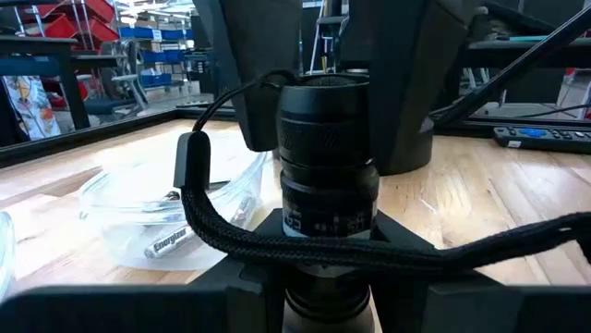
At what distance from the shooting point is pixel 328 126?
0.07 meters

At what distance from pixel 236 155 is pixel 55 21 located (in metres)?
3.72

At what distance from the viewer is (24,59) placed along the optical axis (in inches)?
58.31

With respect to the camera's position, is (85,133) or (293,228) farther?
(85,133)

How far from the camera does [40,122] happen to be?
285.5 centimetres

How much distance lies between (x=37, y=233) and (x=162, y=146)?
0.21 m

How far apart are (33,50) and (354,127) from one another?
6.143 ft

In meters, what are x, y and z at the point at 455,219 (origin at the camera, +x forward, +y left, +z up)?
(0.216, -0.115, -0.036)

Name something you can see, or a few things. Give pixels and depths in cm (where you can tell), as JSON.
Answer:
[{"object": "black flashlight", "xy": [329, 185], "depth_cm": 7.5}, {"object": "clear plastic tub", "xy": [138, 200]}]

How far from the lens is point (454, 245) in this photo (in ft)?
0.61

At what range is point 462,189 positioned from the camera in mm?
262

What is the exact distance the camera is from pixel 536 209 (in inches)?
8.87

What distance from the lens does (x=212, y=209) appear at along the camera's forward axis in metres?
0.08

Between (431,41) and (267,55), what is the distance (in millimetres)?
53

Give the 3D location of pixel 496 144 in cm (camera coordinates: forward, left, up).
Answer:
(38.2, -25.5, 3.2)

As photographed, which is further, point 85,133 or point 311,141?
point 85,133

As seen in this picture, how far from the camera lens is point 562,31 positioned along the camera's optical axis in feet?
1.20

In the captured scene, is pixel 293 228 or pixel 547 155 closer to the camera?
pixel 293 228
